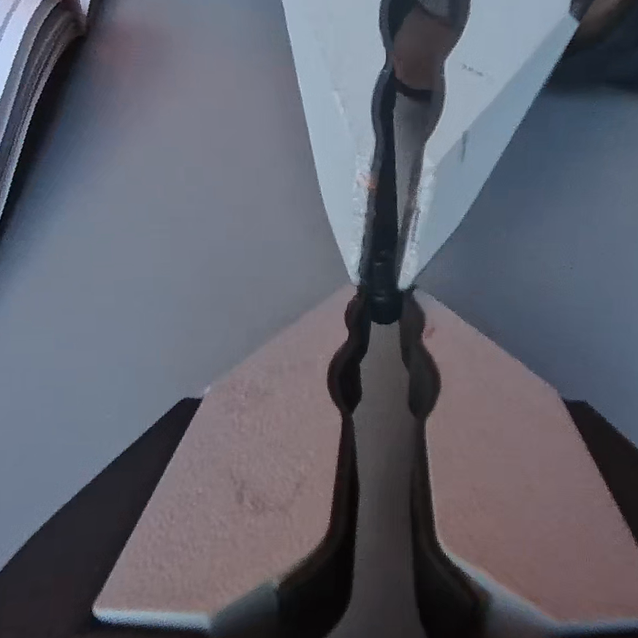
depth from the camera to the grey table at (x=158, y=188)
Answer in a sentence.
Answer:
The image puts the grey table at (x=158, y=188) at a depth of 19.9 cm.
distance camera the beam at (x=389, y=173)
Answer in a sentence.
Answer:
In this image, the depth of the beam at (x=389, y=173) is roughly 12.5 cm.
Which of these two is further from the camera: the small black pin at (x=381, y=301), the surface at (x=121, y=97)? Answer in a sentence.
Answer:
In terms of distance to the camera, between the small black pin at (x=381, y=301) and the surface at (x=121, y=97) the larger belongs to the surface at (x=121, y=97).
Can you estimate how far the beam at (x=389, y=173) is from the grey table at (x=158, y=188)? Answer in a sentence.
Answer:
Measured in 3D, the distance from the grey table at (x=158, y=188) to the beam at (x=389, y=173) is 9.9 cm.
